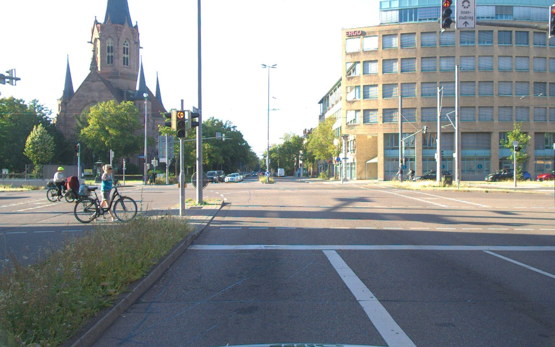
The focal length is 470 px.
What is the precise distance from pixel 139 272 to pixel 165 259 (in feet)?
4.25

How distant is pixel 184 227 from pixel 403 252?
4710 millimetres

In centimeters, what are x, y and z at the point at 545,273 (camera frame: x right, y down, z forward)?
(394, 146, 697)

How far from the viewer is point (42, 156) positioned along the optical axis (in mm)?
59460

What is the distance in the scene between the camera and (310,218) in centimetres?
1401

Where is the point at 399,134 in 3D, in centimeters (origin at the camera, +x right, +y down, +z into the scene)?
(1757, -523, 7014)

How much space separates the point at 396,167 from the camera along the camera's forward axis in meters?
70.2

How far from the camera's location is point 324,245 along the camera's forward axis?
9335mm

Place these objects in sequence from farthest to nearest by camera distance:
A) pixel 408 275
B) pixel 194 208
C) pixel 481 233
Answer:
pixel 194 208 → pixel 481 233 → pixel 408 275

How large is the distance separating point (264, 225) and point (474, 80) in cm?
6398

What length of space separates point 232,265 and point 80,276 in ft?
10.5

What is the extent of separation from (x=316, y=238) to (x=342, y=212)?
5664 mm

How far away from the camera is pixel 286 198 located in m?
22.0

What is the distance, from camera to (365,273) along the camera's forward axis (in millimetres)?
6979

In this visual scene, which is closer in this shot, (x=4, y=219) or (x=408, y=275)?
(x=408, y=275)

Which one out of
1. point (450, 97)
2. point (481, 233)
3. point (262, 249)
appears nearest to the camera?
point (262, 249)

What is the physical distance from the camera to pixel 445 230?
1158 centimetres

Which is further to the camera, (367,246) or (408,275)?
(367,246)

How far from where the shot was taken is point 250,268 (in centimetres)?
725

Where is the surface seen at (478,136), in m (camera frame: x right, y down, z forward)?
(28.84, -4.87, 68.63)

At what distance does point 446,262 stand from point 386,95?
64700mm

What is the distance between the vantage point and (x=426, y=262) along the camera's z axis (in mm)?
7715

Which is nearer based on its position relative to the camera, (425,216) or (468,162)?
(425,216)
